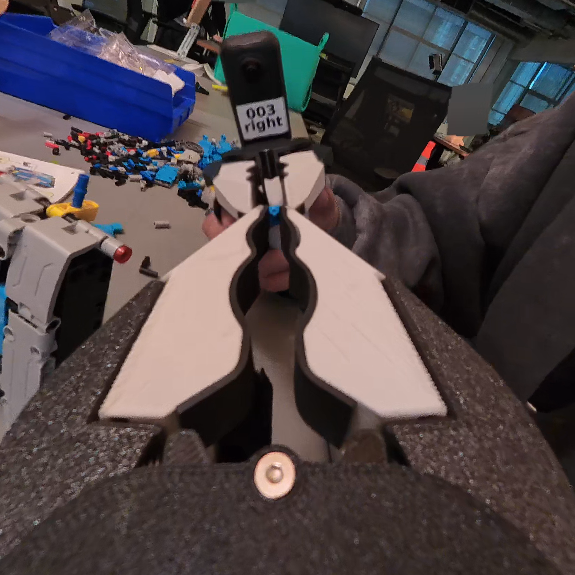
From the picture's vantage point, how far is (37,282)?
14.3 centimetres

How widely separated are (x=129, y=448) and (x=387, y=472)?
0.133ft

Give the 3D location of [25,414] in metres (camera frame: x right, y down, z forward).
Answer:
(-0.046, 0.021, 0.066)

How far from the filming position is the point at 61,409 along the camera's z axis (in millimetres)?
67

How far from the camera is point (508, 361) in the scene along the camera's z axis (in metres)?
0.29

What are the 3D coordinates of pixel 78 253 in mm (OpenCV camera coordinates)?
(-85, -15, 142)

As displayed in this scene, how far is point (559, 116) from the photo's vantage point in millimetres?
305

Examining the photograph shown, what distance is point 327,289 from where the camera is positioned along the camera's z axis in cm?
9.3

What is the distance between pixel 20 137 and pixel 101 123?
14.7 cm

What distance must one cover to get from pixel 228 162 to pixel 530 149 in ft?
0.90

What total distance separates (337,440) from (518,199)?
338 millimetres

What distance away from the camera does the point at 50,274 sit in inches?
5.53

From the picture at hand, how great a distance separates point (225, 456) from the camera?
22.3cm

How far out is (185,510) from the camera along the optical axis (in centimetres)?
5.2

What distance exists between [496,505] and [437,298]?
36.3cm

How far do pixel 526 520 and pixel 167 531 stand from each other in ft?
0.16

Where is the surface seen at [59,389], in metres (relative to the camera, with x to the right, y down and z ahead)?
(-0.043, 0.018, 0.069)

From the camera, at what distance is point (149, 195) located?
16.87 inches
